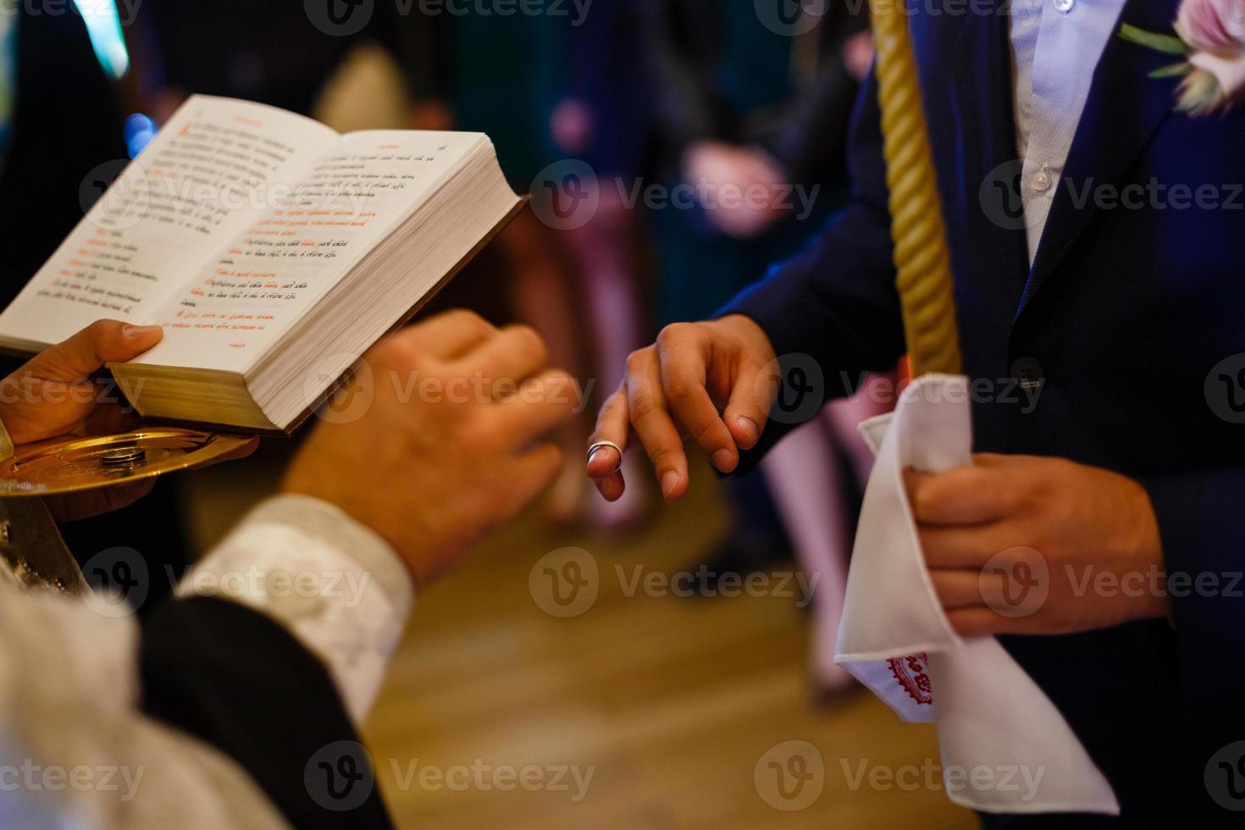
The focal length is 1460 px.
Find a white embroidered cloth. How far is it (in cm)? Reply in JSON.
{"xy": [943, 658], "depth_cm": 56.4}
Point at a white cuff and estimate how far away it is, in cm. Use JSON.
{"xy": [317, 588], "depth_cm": 54.0}
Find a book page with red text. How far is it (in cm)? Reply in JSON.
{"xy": [304, 246], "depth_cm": 62.9}
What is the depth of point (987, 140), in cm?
63.8
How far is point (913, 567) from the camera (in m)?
0.528
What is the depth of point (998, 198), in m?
0.643
